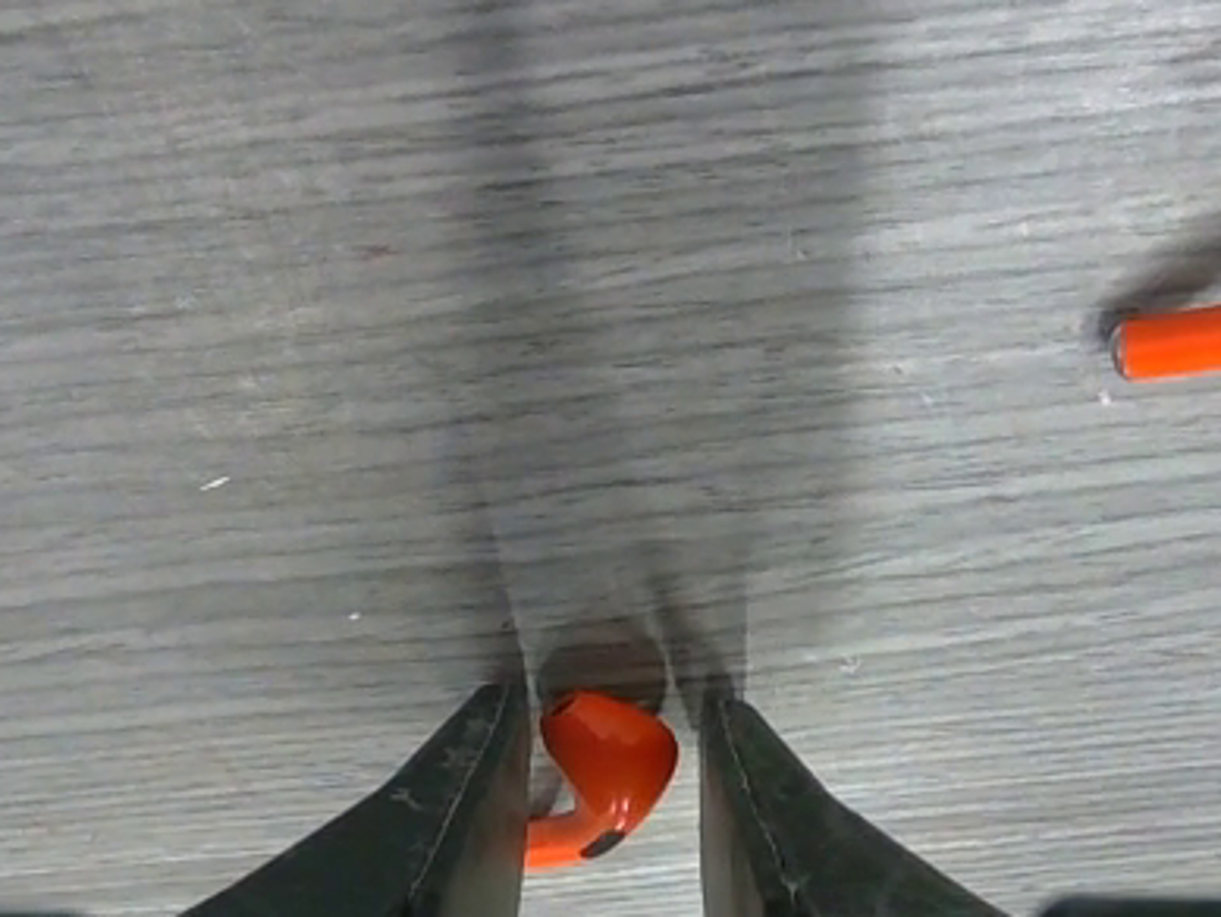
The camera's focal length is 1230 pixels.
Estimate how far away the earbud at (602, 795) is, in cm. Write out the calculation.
Physical size ~ 1.9 cm
Edge pixels: (595, 855), (615, 699)
Size in pixels = sqrt((615 - 595)**2 + (855 - 699)**2) = 157 px
Distance from the camera = focal length * physical size / size in pixels = 1230 * 1.9 / 157 = 14.9 cm
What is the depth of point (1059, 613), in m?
0.143
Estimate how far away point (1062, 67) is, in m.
0.105
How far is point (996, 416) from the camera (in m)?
0.127
